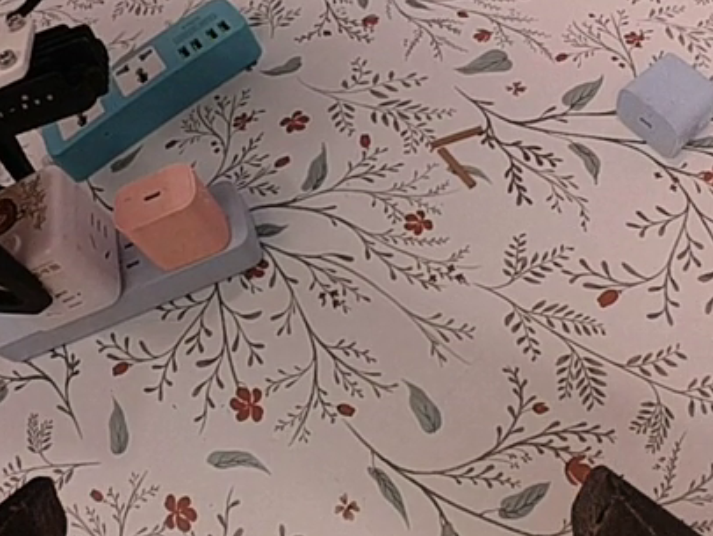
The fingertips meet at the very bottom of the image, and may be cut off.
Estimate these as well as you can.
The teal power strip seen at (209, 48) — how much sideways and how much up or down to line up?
Move 2.6 inches left and 0.9 inches up to align with the teal power strip seen at (209, 48).
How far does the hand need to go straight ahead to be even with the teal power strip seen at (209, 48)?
12.6 inches forward.
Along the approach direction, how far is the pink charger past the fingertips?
6.9 inches.
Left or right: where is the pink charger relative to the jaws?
I'd say left.
